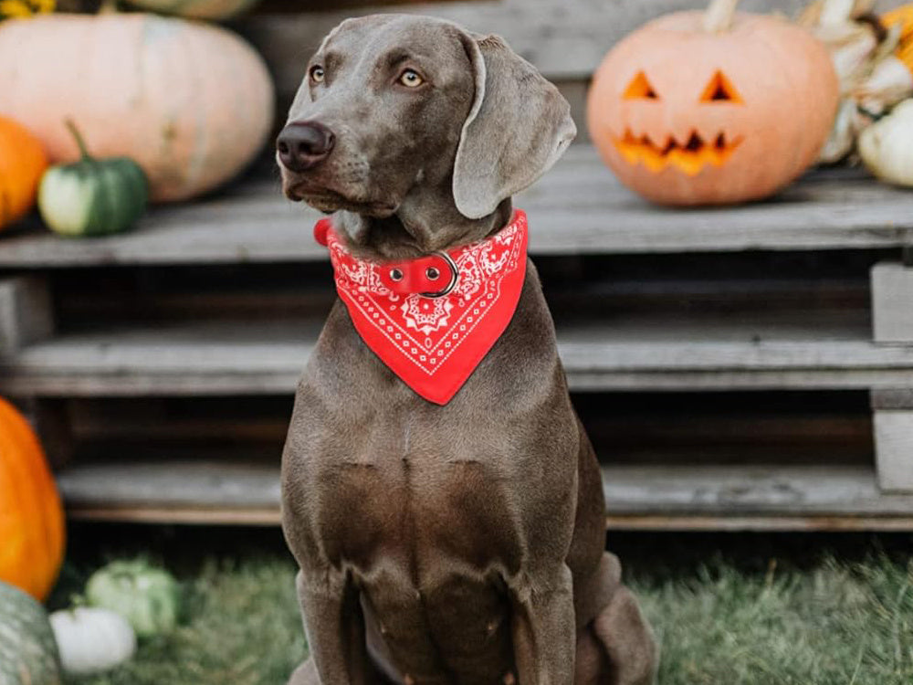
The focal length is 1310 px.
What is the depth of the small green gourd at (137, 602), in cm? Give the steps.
Edges: (84, 597), (180, 597)
Actual size ≈ 24.8 cm
Size in pixels = 180 - 84 = 96 px
Distance from the camera = focal length · actual size / size in pixels = 1310 · 24.8 / 96 = 338.4 cm
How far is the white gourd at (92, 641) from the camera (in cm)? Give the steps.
Edges: (55, 640), (136, 640)
Actual size ≈ 19.6 cm
Size in pixels = 136 - 55 = 81 px
Distance from the camera = focal length · actual size / size in pixels = 1310 · 19.6 / 81 = 317.0 cm
